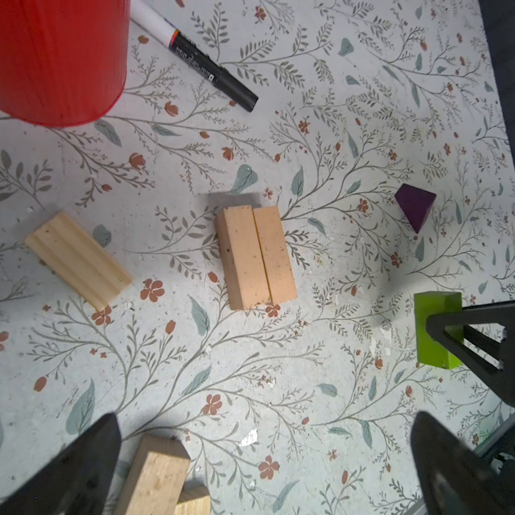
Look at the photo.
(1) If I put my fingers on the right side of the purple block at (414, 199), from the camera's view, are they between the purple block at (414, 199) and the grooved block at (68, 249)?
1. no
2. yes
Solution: 1
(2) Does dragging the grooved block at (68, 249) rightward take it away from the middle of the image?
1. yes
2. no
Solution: 2
